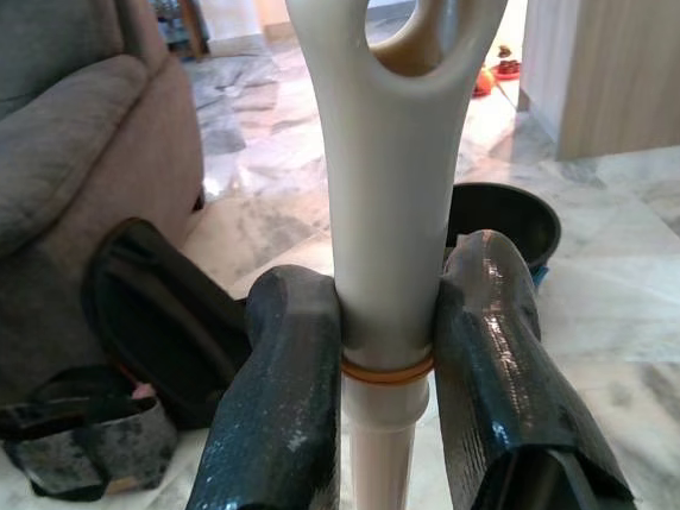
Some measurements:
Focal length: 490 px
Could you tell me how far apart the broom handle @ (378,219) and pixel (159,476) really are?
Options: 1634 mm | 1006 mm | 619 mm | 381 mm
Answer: 1006 mm
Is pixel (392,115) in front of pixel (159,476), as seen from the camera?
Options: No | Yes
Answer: Yes
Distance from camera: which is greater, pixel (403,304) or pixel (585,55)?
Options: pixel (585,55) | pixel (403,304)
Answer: pixel (585,55)
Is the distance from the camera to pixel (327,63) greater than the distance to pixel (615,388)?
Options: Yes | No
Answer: No
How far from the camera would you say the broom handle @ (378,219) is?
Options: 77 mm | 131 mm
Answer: 77 mm
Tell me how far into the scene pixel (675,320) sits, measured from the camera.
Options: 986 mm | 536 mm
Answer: 986 mm
